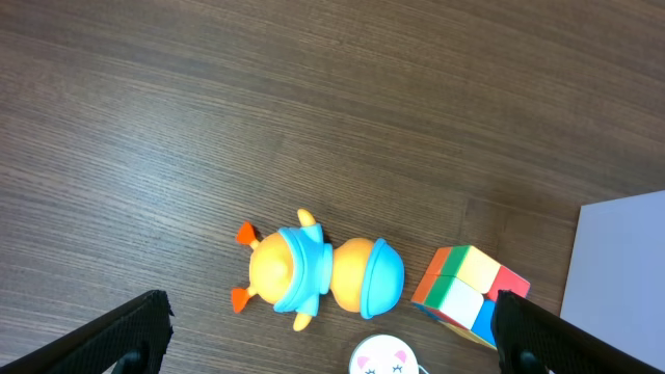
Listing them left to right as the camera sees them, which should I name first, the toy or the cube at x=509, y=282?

the toy

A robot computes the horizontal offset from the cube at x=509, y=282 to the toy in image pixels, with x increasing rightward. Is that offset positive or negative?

negative

